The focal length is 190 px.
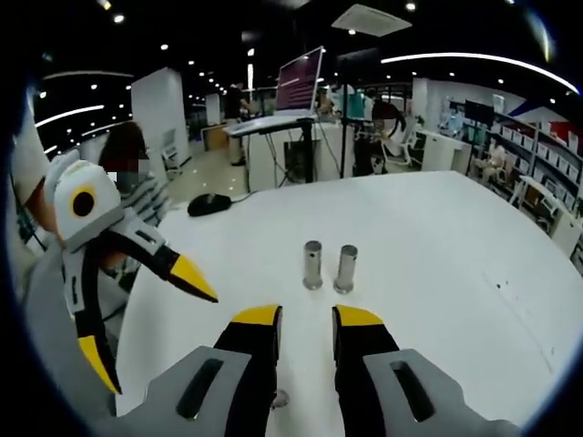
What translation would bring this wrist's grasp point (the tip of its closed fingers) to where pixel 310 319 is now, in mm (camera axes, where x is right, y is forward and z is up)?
(6, 74, -48)

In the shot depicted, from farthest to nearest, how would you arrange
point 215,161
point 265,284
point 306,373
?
1. point 215,161
2. point 265,284
3. point 306,373

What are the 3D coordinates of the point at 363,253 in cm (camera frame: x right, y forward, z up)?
(9.6, 28.7, -4.8)

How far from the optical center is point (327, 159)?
1945 millimetres

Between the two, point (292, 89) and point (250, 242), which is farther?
point (292, 89)

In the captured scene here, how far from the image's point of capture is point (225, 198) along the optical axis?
0.429 metres

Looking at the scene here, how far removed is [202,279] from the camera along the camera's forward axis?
0.140m

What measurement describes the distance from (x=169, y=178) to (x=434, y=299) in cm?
405.0

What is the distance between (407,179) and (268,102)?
506.1 centimetres

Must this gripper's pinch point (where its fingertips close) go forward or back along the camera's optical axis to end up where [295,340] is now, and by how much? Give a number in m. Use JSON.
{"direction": "forward", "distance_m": 0.051}

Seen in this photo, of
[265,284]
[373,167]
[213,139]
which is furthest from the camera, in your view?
[213,139]

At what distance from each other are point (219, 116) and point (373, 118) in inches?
169.41

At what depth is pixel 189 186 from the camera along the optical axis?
2.692 m

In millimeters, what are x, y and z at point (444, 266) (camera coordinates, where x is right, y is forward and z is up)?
(233, 244, -71)

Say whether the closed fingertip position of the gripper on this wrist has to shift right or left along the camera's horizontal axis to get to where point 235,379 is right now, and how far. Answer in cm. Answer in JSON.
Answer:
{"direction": "left", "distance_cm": 2.6}

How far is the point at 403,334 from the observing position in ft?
0.553

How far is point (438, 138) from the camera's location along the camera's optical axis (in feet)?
7.644

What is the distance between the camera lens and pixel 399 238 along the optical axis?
0.311 meters

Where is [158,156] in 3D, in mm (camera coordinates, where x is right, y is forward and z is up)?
(-2465, 2518, 1144)

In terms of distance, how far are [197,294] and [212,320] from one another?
0.277 feet

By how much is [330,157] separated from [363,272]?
1846mm

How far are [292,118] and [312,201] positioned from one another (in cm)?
27.7

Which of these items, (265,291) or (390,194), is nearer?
(265,291)

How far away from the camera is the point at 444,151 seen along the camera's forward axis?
7.665 feet

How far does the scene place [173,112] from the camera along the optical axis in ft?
9.653

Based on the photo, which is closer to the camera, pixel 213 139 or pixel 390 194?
pixel 390 194

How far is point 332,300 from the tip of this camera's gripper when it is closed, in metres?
0.106
